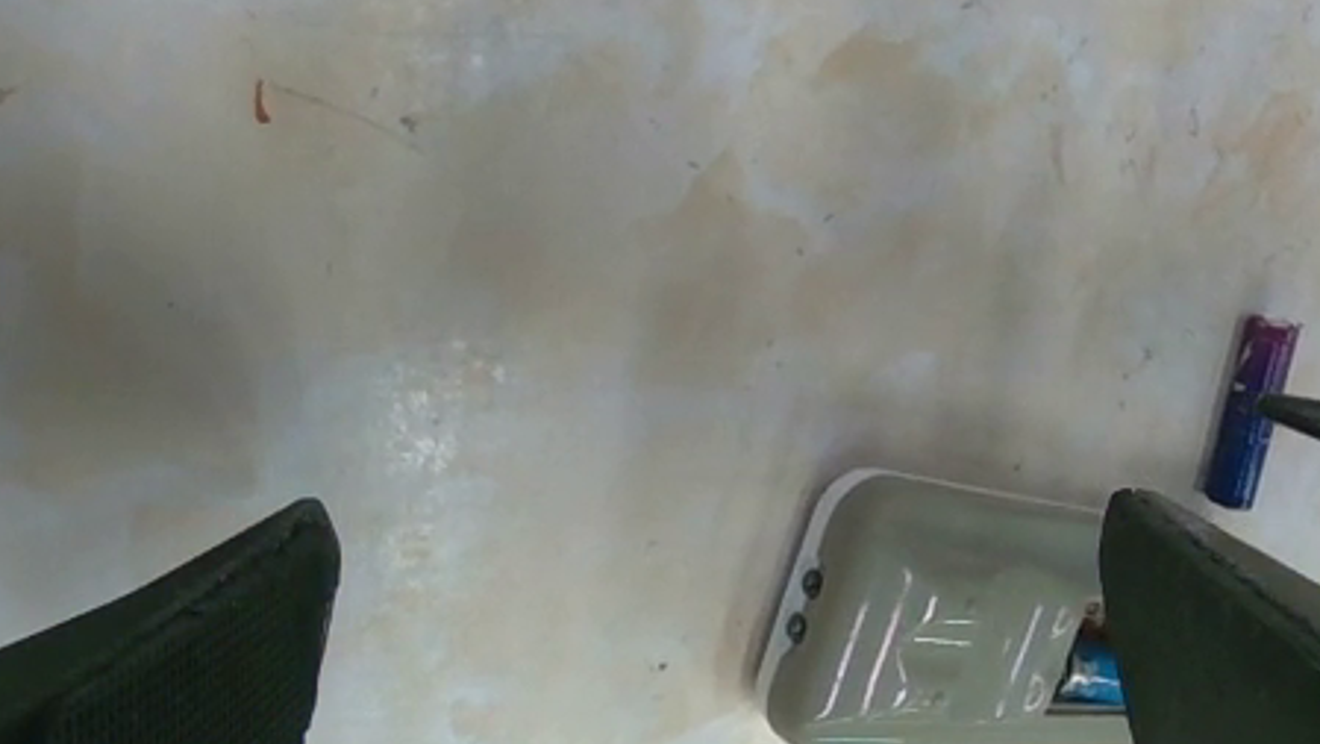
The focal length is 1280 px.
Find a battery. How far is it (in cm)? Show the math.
Position in the image: (1262, 351)
Edges: (1226, 503), (1272, 318)
Size in the image = √((1272 - 1226)² + (503 - 318)²) = 191 px
Actual size ≈ 4.2 cm
Depth = focal length · actual size / size in the image = 1280 · 4.2 / 191 = 28.1 cm
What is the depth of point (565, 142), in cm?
17.1
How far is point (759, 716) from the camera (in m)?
0.226
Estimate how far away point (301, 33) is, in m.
0.148
